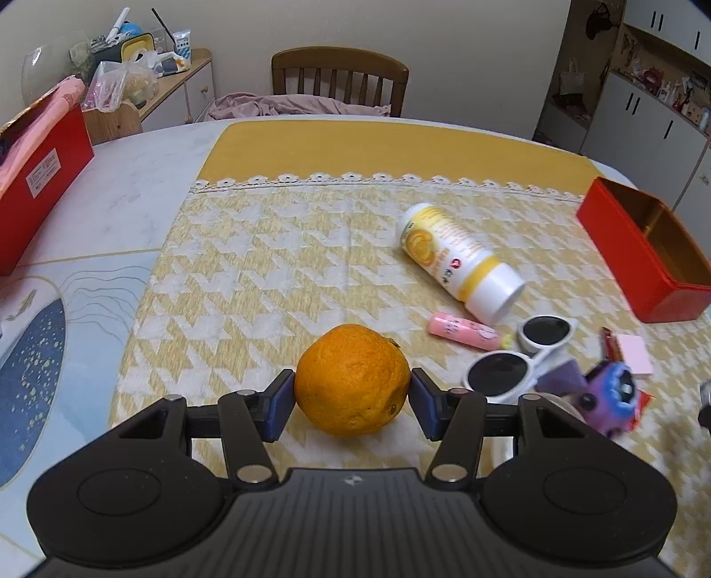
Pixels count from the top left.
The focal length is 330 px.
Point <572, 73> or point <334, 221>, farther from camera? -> point <572, 73>
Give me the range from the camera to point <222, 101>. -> 0.771m
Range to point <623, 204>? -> 0.345m
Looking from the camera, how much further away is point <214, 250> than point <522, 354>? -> 0.047m
